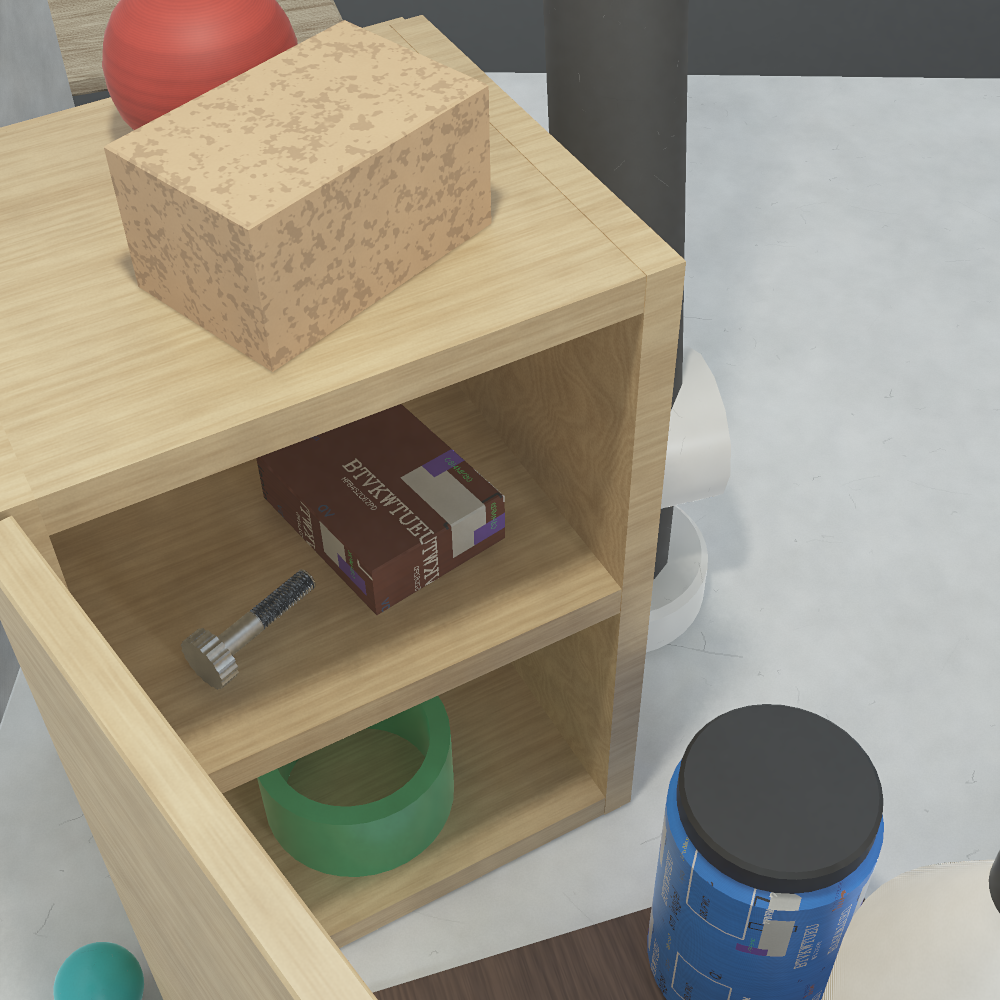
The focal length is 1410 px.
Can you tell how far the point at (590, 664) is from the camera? About 658 millimetres.
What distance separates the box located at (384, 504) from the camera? About 588 millimetres.
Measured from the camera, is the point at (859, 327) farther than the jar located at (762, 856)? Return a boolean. True
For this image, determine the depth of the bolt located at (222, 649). About 545 millimetres.
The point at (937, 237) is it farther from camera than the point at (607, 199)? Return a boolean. True
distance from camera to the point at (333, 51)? About 469 millimetres.
